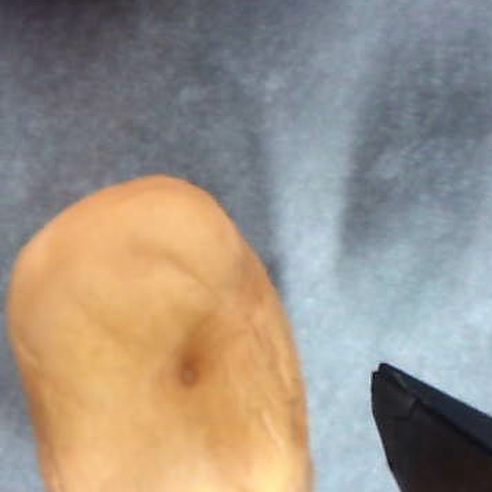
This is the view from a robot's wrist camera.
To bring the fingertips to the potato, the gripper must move 0.0 cm to the right, 1.3 cm up and 1.8 cm back.
